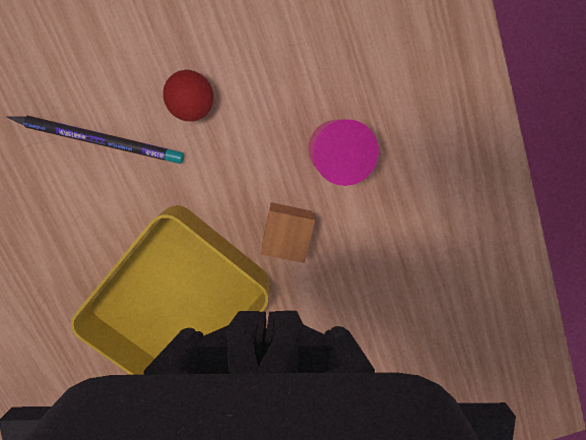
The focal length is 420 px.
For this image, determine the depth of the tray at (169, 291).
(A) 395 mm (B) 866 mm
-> A
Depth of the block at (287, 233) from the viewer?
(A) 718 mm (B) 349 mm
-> B
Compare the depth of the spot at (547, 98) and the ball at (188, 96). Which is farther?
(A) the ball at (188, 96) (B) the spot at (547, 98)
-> B
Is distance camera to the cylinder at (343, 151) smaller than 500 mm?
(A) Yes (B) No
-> A
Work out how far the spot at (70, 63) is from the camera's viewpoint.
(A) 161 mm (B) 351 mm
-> B
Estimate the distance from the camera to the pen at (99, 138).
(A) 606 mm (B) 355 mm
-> B
